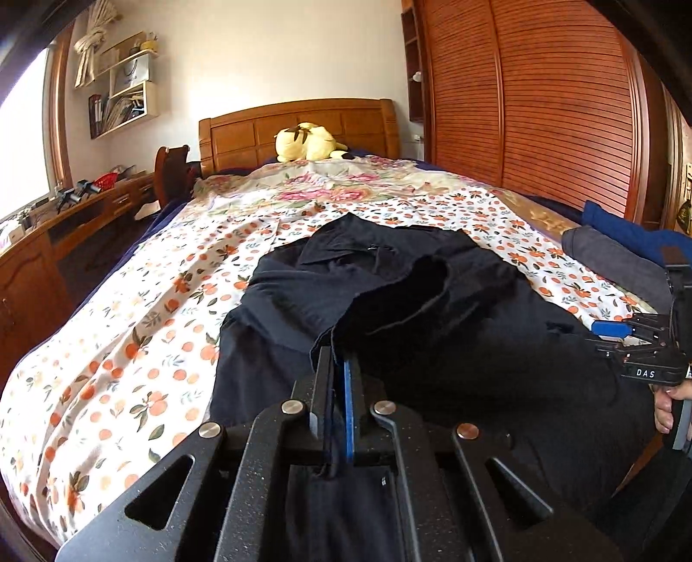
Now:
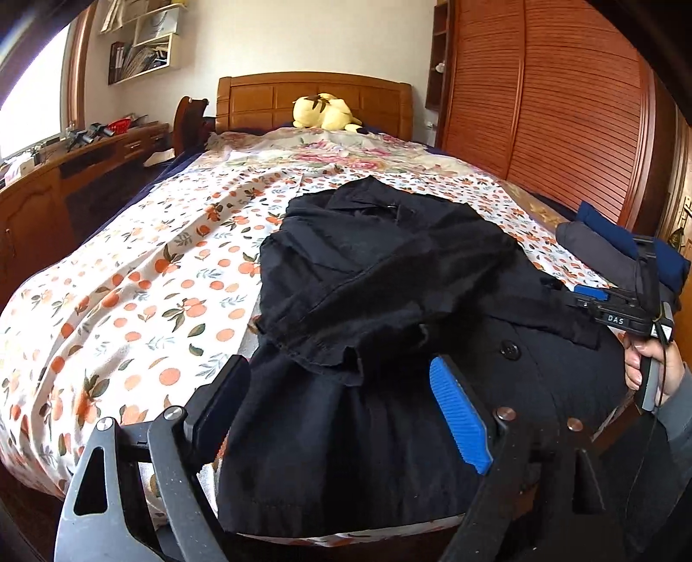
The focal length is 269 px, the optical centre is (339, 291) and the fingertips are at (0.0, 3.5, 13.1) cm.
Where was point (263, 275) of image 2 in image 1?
[218, 366]
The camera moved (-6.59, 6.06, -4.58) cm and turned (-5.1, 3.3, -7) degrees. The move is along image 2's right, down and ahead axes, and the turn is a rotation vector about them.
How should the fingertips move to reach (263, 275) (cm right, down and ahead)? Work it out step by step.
Match in image 1: (218, 366)
Lens distortion: too large to triangulate
Estimated depth: about 30.6 cm
Right of the camera: about -9.0 cm
Down from the camera: about -1.8 cm
From the fingertips = (right, down, depth) - fingertips = (-9.0, -1.8, 30.6) - (0.0, 3.5, 13.1) = (-9.0, -5.3, 17.5) cm
Would closing now pinch that exact spot? no
